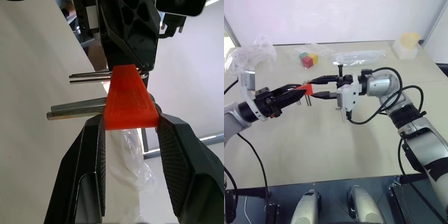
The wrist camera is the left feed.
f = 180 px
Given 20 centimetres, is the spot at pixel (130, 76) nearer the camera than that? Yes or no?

Yes.

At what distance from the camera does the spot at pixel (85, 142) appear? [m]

0.071 metres.

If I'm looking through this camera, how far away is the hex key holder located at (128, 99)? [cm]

10.5 centimetres.

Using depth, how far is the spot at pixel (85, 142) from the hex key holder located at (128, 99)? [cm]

4.4 centimetres.

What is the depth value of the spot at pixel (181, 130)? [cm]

7.3 centimetres.

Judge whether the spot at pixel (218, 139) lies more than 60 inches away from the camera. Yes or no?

No.

